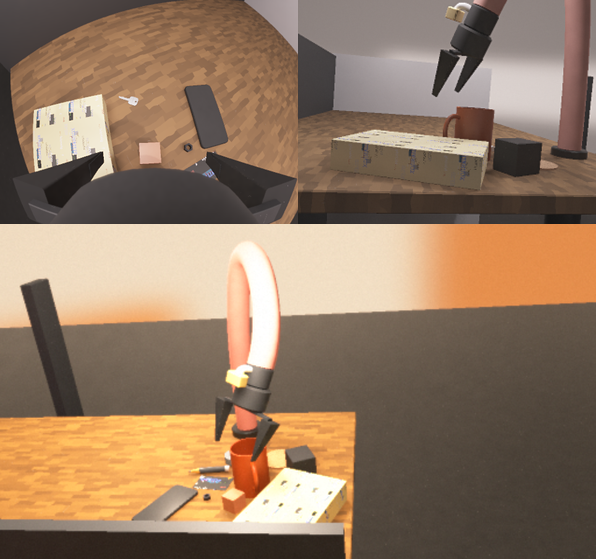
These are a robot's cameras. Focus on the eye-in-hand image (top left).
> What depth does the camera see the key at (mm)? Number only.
311
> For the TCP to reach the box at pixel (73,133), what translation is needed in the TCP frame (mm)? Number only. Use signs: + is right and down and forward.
(-141, -6, +82)
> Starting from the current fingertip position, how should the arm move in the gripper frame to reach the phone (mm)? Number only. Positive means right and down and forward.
(+114, -28, +174)
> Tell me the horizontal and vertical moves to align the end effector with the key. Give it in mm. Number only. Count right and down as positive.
(-52, -61)
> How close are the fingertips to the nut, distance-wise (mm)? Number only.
154
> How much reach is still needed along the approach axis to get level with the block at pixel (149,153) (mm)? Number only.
98
